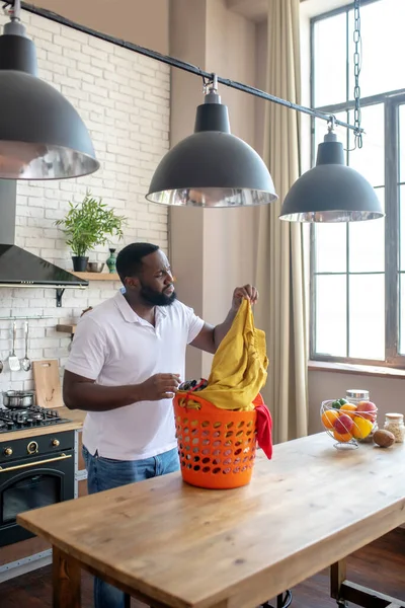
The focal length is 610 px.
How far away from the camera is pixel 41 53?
4.21 m

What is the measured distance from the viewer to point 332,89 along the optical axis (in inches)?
192

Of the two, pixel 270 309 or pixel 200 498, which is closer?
pixel 200 498

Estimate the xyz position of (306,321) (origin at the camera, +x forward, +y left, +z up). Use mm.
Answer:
(4621, -782, -134)

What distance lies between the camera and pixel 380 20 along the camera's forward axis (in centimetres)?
461

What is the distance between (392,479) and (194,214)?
3.07 meters

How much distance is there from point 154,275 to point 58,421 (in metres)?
1.59

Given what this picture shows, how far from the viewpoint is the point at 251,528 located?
1651 mm

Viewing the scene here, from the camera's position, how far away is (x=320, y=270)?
4.89 meters

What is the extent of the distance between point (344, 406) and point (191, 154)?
1321mm

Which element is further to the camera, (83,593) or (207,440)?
(83,593)

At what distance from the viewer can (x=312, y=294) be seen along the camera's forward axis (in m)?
4.91

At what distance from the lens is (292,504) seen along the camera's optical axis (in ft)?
6.08

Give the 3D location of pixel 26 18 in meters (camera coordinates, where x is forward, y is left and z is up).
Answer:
(4.12, 1.18, 1.91)

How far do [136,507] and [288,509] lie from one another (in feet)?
1.48

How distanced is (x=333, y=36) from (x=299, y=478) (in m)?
3.94

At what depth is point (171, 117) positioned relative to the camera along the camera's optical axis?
5066 millimetres

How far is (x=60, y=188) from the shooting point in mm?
4336

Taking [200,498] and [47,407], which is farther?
[47,407]

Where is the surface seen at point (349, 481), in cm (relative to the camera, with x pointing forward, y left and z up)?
(208, -50, -60)

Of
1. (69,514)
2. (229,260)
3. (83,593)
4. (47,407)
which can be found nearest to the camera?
(69,514)

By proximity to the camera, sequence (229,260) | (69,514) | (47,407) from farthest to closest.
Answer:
(229,260) > (47,407) > (69,514)

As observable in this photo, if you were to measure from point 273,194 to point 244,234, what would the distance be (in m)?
2.98
